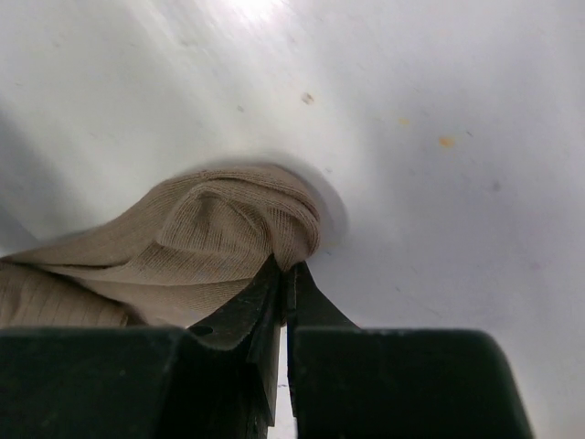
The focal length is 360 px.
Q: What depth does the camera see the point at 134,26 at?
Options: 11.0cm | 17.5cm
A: 11.0cm
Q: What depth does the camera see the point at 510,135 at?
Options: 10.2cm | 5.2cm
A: 10.2cm
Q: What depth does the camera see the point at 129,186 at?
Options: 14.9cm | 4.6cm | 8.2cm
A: 14.9cm
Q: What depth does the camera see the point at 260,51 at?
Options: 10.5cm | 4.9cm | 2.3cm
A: 10.5cm
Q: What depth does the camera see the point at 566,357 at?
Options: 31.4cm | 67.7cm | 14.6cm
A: 14.6cm
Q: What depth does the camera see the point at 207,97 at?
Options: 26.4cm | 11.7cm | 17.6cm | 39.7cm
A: 11.7cm
